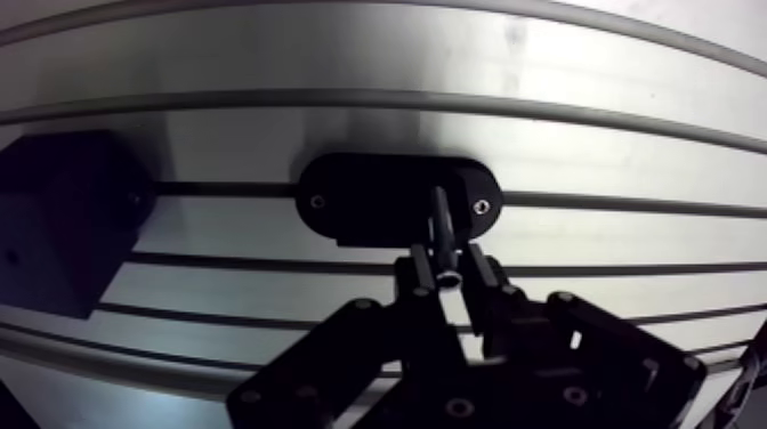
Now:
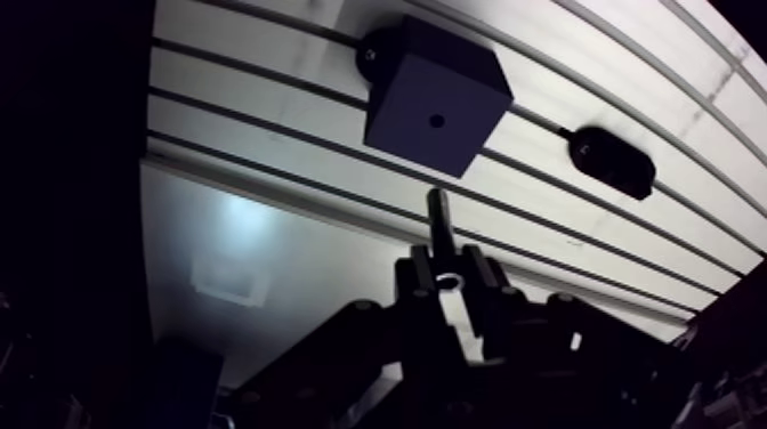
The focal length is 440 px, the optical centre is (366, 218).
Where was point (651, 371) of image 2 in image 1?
on the gripper
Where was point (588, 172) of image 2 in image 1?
[344, 238]
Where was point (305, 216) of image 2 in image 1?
[101, 380]
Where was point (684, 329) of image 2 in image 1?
[738, 370]
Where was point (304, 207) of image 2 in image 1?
[98, 370]
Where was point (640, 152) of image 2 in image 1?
[444, 158]
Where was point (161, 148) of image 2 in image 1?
out of view
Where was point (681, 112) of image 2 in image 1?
[474, 46]
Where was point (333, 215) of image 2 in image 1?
[127, 374]
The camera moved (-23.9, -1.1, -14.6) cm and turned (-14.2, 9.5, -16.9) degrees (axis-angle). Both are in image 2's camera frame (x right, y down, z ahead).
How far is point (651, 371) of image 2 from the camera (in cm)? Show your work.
In image 1: it moves with the camera, so can't triangulate
Depth by eye: about 9.4 cm
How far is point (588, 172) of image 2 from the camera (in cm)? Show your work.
In image 1: (344, 238)
Lens distortion: too large to triangulate
Depth by eye: about 35.5 cm
